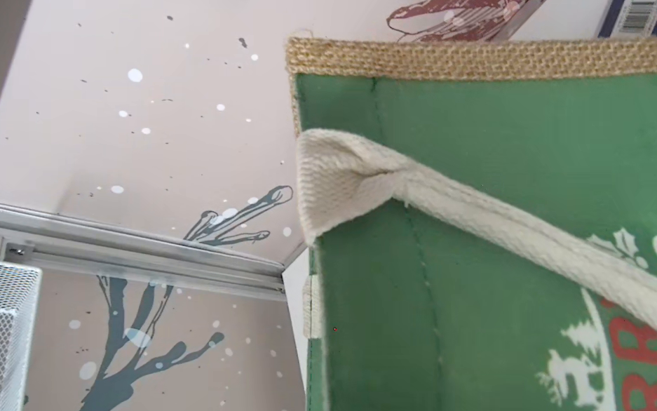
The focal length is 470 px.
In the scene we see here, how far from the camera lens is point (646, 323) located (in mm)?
144

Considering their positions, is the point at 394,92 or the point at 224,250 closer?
the point at 394,92

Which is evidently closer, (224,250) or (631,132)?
(631,132)

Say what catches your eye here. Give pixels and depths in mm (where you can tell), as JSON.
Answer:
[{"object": "canvas bag", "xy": [545, 390]}, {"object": "white handle", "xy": [545, 245], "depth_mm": 141}]

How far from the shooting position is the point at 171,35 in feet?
1.43

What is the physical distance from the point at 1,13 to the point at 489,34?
0.45 meters

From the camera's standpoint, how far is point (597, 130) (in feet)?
0.57

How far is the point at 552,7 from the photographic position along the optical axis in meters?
0.43

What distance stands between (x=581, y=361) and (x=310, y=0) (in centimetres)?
38.9

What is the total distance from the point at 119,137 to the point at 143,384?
0.852 ft

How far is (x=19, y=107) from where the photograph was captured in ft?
1.47

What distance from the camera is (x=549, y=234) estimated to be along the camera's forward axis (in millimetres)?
142

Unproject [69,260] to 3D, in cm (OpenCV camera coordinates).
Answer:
(-30.1, 6.1, 55.6)

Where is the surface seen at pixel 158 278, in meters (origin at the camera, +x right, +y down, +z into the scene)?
(-0.221, 0.090, 0.622)

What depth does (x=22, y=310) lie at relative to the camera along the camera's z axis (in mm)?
438

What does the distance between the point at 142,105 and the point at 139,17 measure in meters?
0.09

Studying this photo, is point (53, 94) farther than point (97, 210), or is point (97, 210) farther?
point (97, 210)

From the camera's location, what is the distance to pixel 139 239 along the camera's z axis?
0.60 metres
